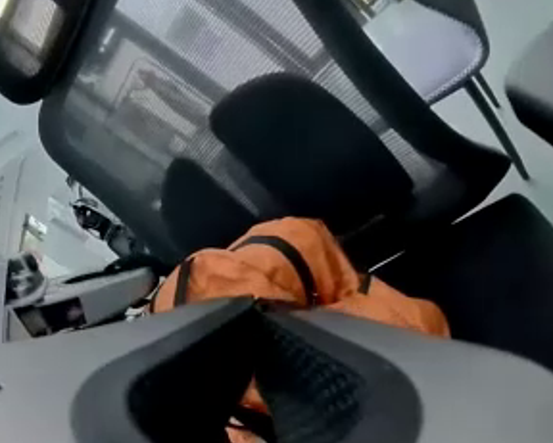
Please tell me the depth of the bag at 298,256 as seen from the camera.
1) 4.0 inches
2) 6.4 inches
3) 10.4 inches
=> 3
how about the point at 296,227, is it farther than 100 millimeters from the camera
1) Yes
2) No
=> 1
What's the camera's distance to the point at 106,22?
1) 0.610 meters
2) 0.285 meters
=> 2
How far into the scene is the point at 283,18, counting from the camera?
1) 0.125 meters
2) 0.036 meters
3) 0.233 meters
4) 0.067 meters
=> 3
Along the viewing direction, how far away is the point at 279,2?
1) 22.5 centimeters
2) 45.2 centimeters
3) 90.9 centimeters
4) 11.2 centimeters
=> 1
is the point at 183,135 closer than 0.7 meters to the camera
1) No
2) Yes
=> 2
